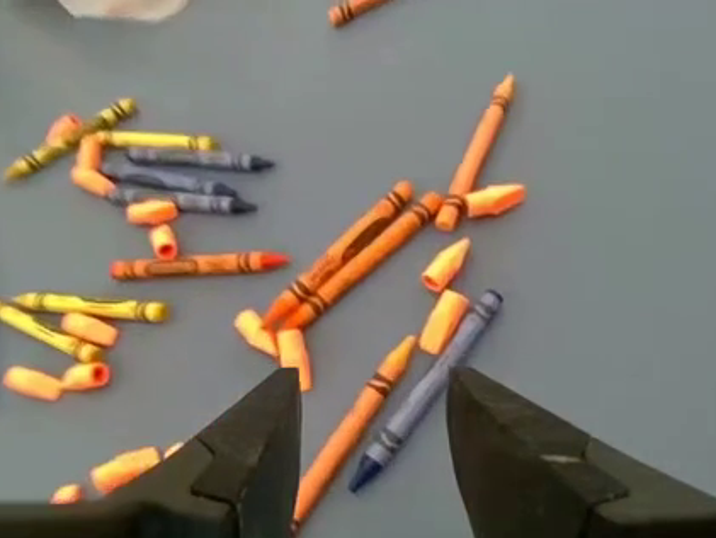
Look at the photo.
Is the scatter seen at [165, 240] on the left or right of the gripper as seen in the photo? left
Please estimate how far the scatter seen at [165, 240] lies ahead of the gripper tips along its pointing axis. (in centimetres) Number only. 16.7
